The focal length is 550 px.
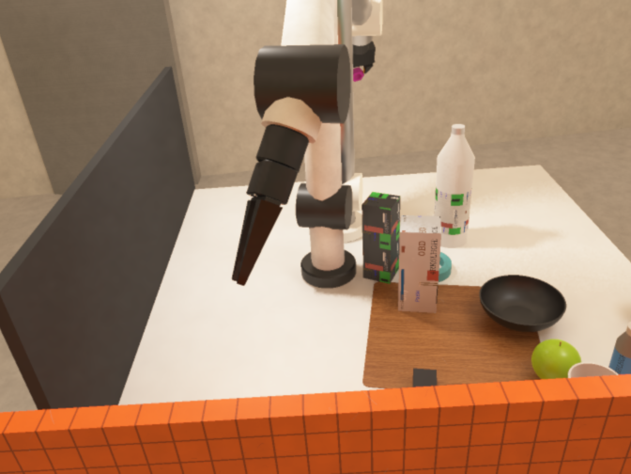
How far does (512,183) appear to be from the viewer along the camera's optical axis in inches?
67.23

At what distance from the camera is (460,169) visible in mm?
1308

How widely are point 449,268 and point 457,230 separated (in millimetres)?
134

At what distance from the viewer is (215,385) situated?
1064 millimetres

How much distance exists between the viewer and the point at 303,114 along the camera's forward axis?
72.5cm

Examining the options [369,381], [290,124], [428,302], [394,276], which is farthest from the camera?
[394,276]

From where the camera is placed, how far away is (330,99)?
0.712m

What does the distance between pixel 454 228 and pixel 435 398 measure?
103.4cm

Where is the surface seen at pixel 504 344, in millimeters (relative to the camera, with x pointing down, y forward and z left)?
(215, 1110, -378)

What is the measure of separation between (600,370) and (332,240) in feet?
1.950

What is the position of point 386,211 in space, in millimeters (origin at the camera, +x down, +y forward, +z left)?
(-57, 1207, -155)

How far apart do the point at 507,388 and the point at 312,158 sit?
836mm

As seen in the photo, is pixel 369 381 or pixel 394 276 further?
pixel 394 276

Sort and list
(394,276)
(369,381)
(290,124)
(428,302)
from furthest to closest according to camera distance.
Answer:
(394,276)
(428,302)
(369,381)
(290,124)

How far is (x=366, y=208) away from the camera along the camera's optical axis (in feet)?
4.022

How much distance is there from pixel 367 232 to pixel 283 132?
569 millimetres

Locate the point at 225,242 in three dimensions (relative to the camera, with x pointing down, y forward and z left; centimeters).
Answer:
(1.4, 151.8, 24.8)

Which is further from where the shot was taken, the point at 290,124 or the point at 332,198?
the point at 332,198

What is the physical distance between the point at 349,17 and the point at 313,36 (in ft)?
1.754

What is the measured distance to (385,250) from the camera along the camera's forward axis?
1261 millimetres

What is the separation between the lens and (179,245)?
1516 mm

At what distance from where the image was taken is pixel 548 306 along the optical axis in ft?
3.856
